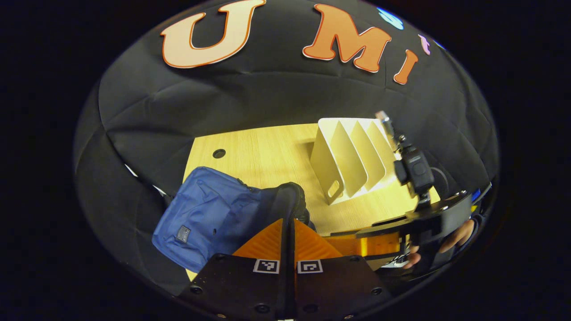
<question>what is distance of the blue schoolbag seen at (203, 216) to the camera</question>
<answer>27.5cm</answer>
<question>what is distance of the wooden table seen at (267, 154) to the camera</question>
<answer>56.5cm</answer>
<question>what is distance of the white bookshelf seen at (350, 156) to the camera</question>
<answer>42.1cm</answer>
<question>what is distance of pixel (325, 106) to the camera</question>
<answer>58.9cm</answer>
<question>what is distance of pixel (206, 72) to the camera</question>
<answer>31.5cm</answer>
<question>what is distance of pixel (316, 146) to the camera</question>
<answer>47.4cm</answer>
